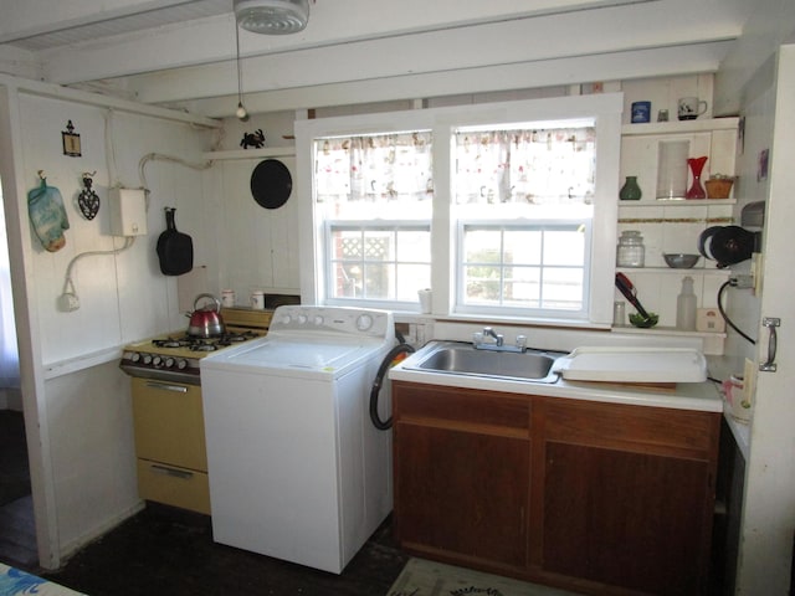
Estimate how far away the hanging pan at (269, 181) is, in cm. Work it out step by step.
Edges: (271, 158), (271, 210)
True size ≈ 31.6 cm
Apparent size = 210 - 158 = 52 px
Focal length ≈ 540 px
Distance = focal length × true size / apparent size = 540 × 31.6 / 52 = 328.2 cm
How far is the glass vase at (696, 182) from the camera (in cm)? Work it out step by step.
Edges: (697, 157), (696, 199)
True size ≈ 19.0 cm
Apparent size = √((697 - 696)² + (199 - 157)²) = 42 px
Distance = focal length × true size / apparent size = 540 × 19.0 / 42 = 244.3 cm
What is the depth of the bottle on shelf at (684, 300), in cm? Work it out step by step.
Edges: (688, 275), (685, 331)
True size ≈ 26.0 cm
Apparent size = √((688 - 685)² + (331 - 275)²) = 56 px
Distance = focal length × true size / apparent size = 540 × 26.0 / 56 = 250.7 cm
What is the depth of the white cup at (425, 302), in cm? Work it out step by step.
Edges: (424, 288), (424, 314)
True size ≈ 14.2 cm
Apparent size = 314 - 288 = 26 px
Distance = focal length × true size / apparent size = 540 × 14.2 / 26 = 294.9 cm
